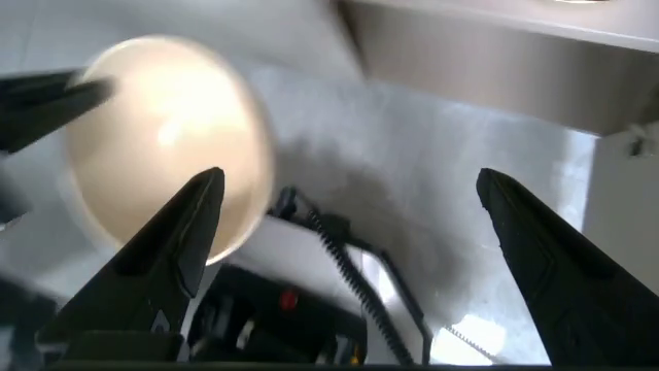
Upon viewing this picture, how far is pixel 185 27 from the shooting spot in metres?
0.558

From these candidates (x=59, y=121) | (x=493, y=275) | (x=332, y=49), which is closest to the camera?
(x=59, y=121)

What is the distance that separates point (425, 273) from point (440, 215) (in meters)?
0.124

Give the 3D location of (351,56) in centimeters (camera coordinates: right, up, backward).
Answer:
(3.2, 17.6, -46.8)

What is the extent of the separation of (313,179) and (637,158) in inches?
21.35

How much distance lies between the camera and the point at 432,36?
538 mm

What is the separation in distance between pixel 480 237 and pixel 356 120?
0.349 m

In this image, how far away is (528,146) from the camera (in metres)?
0.646

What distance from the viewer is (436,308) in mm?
698

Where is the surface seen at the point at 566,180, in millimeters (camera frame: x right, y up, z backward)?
(445, 5, -629)

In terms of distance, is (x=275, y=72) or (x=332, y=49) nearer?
(x=332, y=49)

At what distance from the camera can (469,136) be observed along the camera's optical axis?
2.215 ft

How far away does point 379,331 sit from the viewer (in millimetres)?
508

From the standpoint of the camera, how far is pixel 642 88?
0.423 m

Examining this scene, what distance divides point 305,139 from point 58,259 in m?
0.545

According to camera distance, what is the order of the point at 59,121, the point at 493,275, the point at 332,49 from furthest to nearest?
the point at 493,275, the point at 332,49, the point at 59,121

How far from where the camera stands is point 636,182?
398mm

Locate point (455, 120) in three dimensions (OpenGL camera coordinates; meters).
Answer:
(0.256, 0.128, -0.681)

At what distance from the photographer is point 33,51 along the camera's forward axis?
0.488 metres

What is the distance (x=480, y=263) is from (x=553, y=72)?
0.366m

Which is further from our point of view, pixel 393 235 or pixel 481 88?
pixel 393 235

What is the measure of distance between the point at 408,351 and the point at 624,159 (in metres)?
0.388

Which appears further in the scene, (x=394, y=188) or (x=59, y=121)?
(x=394, y=188)
